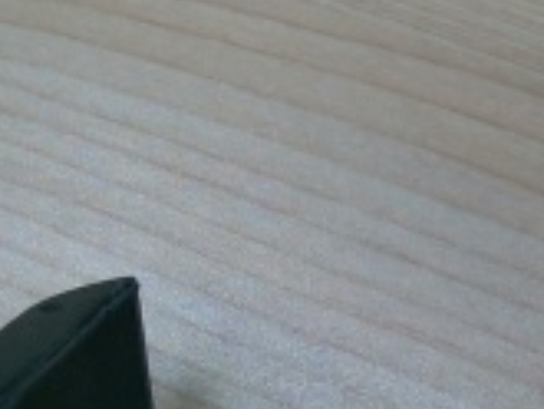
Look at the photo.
[request] Estimate the distance from the camera to point (x=173, y=397). Give it in millimeters.
[reply] 103 millimeters
[request] How far off is point (x=430, y=47) from whoever took this picture? Give it in millimeters.
[reply] 129 millimeters
[request] How far does point (x=60, y=21) lie from the point of view of this shot? Give it in millimeters.
[reply] 146 millimeters
[request] What distance is there between point (x=506, y=295) and point (x=173, y=397)? Give it in millimeters.
[reply] 50 millimeters
[request] What's the distance from my viewpoint to point (x=298, y=341)? Give it in millimeters.
[reply] 104 millimeters
[request] Estimate how far from the lens point (x=209, y=11) is. Give it in millimeters.
[reply] 142 millimeters
[request] How far is point (x=506, y=295) from me, looking through this camera? Give it in millimeters.
[reply] 101 millimeters
